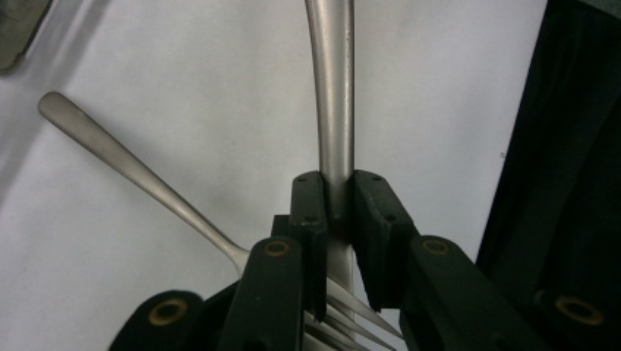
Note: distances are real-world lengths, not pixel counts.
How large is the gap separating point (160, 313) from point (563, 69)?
0.952 ft

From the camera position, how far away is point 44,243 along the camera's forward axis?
0.14 m

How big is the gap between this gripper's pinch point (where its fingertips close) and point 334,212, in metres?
0.02

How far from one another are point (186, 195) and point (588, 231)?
232mm

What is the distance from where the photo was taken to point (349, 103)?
88mm

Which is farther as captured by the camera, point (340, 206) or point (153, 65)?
point (153, 65)

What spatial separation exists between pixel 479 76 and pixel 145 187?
7.57 inches

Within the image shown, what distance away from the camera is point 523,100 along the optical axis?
0.20 meters

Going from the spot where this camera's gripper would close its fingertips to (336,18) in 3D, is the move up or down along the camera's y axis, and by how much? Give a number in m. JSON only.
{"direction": "up", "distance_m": 0.049}

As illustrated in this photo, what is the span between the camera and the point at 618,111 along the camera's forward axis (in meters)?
0.21

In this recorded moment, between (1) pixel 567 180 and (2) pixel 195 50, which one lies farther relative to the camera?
(1) pixel 567 180

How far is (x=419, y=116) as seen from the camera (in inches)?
6.93

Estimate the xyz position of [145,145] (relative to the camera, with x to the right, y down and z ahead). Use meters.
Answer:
(-0.080, -0.014, 0.155)

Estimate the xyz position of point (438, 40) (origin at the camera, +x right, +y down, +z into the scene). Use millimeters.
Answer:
(76, -79, 183)

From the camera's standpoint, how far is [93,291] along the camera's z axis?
145 millimetres

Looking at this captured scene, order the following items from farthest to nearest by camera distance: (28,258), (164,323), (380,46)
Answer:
(380,46)
(28,258)
(164,323)

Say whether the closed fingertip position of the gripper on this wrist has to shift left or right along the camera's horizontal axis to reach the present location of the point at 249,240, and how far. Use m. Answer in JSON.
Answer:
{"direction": "left", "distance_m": 0.040}

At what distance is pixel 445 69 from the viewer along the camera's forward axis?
18.2 centimetres

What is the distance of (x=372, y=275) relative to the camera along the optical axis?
3.07 inches

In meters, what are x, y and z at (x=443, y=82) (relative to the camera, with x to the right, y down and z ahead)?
(0.077, -0.053, 0.180)

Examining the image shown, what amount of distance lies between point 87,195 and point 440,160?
0.592 ft

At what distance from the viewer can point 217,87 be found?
0.16 m

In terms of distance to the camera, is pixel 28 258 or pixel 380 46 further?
pixel 380 46

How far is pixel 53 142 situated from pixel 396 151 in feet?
0.56

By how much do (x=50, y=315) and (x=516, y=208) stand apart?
25.1cm

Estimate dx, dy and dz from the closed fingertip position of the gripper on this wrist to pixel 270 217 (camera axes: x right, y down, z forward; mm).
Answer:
(-30, 15, 46)

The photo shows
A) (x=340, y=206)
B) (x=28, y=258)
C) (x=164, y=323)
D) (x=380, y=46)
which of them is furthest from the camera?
(x=380, y=46)
